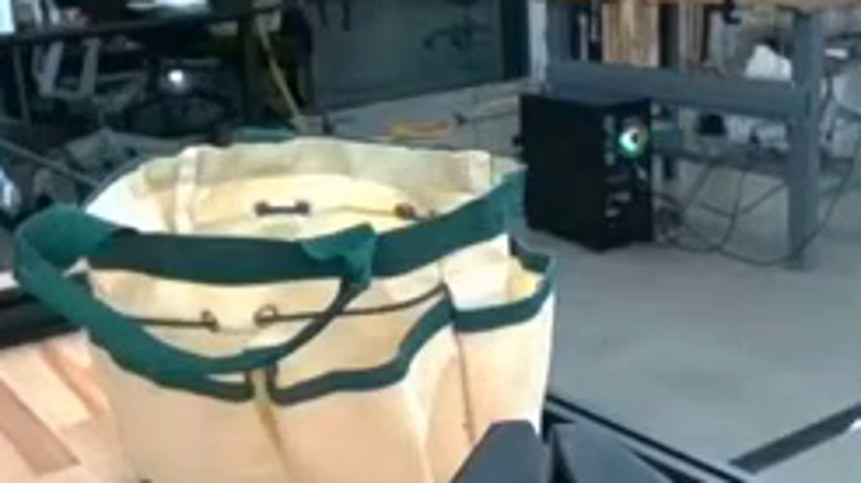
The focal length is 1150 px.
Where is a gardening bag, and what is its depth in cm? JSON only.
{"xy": [309, 299], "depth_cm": 43.3}
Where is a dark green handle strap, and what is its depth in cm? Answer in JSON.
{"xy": [61, 239], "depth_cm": 46.3}
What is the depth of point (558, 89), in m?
3.835
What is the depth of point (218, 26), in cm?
465.3
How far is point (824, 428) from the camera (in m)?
2.432
